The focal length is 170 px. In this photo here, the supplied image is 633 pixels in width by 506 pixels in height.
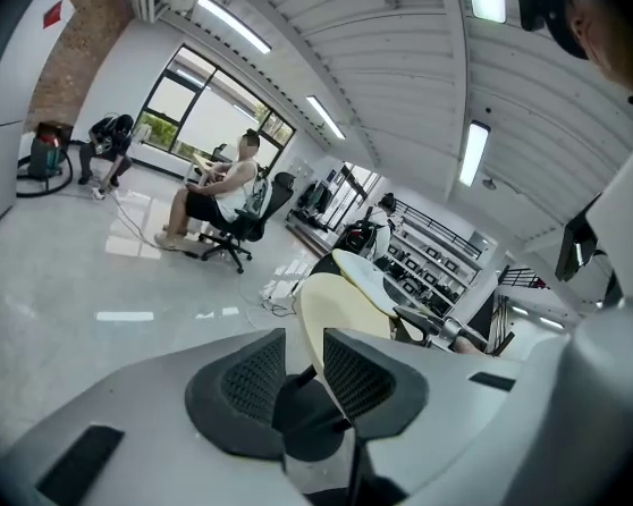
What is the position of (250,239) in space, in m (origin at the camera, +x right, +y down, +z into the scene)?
(-0.687, -0.134, 1.692)

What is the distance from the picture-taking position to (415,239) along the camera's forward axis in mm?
3450

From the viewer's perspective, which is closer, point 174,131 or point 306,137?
point 174,131

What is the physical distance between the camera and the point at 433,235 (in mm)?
3075

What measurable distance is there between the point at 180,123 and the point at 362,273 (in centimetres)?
452.1

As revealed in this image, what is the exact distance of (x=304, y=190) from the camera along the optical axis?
5186 mm

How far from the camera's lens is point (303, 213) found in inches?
225.19

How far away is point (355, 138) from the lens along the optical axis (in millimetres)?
3404

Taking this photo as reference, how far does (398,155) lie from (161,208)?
4.386 m

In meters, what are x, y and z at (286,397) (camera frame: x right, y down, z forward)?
(-0.172, 0.904, 0.878)

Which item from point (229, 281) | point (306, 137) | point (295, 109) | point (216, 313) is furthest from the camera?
point (306, 137)

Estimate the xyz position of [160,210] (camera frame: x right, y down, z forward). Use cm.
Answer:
(-195.4, -52.8, 163.4)

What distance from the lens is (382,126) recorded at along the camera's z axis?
8.566ft

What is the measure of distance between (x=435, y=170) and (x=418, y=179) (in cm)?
81.0

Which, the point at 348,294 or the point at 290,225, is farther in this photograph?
the point at 290,225

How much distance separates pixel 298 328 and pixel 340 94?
11.618ft

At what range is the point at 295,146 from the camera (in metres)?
4.396

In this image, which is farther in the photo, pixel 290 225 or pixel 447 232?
pixel 447 232

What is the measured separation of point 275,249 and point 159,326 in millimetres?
2236

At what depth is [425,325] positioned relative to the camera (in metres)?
0.282

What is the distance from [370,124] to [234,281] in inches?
139.82

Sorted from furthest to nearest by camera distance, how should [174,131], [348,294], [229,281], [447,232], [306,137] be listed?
[447,232], [306,137], [174,131], [229,281], [348,294]

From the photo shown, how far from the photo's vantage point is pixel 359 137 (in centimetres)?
322.0
